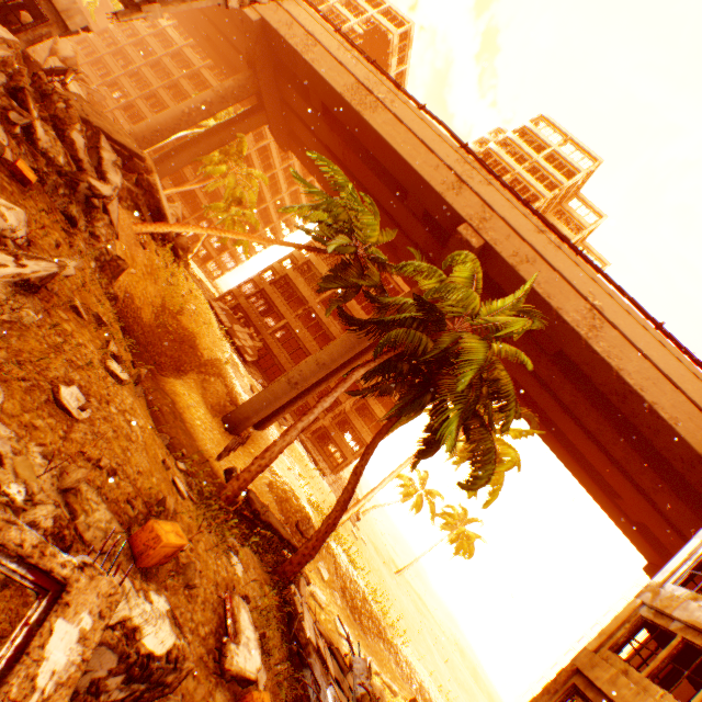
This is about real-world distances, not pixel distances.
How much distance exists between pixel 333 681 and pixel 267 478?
40.6ft

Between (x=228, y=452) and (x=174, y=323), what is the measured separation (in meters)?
7.44

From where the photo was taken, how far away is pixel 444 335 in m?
12.2

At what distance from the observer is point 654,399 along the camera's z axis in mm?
16484

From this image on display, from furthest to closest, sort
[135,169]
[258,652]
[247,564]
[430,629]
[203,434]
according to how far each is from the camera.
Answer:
1. [430,629]
2. [135,169]
3. [203,434]
4. [247,564]
5. [258,652]

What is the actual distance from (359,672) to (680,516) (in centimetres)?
2204

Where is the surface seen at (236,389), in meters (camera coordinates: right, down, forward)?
(-7.69, 2.61, 23.56)

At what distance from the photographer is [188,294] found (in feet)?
68.6

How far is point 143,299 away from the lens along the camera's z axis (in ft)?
50.6

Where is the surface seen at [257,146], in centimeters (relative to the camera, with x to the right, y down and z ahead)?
(-1268, -2767, 4747)

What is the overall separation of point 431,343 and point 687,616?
34.4 feet

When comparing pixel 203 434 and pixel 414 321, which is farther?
pixel 203 434

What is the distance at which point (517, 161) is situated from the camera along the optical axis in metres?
45.3

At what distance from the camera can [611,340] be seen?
17.3 meters

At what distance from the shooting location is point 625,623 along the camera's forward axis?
36.6 feet

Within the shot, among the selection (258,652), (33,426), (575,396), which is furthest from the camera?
(575,396)

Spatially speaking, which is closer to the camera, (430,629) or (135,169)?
(135,169)

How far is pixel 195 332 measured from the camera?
68.2 ft

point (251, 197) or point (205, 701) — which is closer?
point (205, 701)

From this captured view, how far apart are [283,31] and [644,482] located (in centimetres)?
3749

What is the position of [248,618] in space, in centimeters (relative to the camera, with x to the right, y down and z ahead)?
(-167, 435, 572)

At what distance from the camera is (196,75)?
149 feet

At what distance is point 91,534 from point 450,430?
772 centimetres
